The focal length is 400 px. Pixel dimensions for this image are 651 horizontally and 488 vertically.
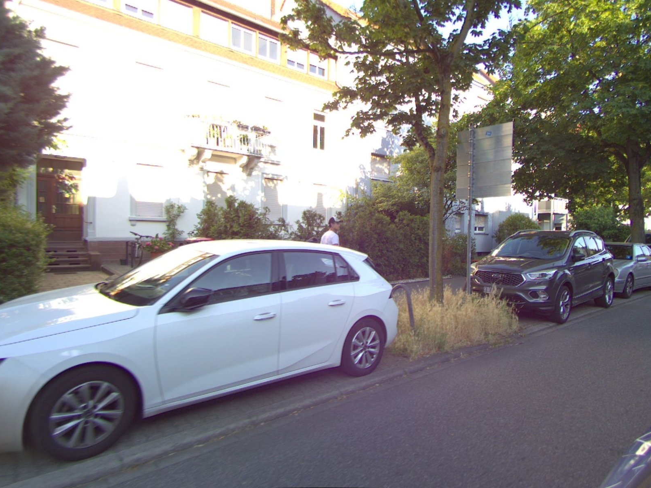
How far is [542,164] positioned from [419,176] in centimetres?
461

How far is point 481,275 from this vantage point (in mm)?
7153

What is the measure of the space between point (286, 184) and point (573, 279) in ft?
43.0

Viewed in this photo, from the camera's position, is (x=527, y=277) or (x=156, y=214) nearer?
(x=527, y=277)

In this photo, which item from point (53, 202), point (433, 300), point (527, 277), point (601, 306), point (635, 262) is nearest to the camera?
point (433, 300)

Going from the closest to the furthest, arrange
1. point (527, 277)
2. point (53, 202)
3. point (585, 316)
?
point (527, 277) → point (585, 316) → point (53, 202)

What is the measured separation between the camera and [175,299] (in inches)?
185

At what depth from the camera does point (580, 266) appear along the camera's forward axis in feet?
25.9

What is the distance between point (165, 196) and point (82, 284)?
463 inches

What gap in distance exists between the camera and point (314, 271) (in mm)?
4842

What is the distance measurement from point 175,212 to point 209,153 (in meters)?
2.49

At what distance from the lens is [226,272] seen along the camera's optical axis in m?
4.96

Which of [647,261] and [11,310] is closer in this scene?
[11,310]

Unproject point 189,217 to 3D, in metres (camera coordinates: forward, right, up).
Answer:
(15.68, -5.29, 0.98)

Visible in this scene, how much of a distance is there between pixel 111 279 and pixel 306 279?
2.12m

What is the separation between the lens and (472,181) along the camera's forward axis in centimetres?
716

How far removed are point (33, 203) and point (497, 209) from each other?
28.0 meters

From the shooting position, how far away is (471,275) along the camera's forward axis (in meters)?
7.18

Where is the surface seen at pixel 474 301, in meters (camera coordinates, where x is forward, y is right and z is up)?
(6.64, 2.44, -0.90)

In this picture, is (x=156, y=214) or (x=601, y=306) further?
(x=156, y=214)

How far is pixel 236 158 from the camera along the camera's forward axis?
16.7m

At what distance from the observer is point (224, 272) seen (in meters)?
4.91

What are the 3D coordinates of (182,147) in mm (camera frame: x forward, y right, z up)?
(15286, -5429, 3522)
